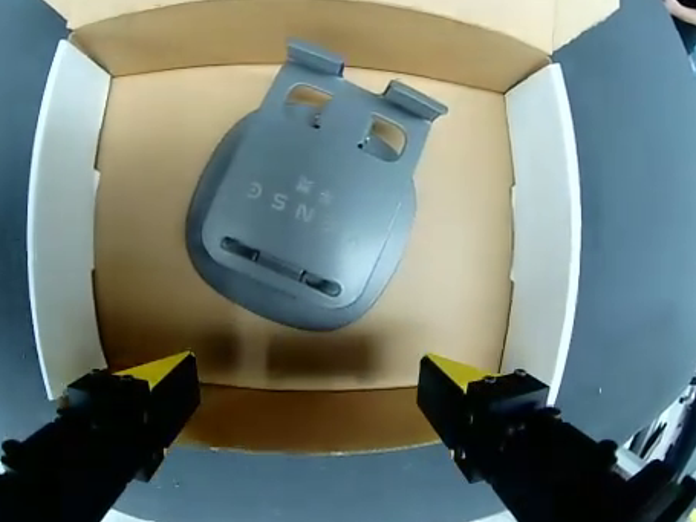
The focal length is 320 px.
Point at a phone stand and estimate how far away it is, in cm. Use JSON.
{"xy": [300, 213], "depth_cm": 10.0}
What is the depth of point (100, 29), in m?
0.081
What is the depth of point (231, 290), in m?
0.114
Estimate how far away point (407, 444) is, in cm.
8.9
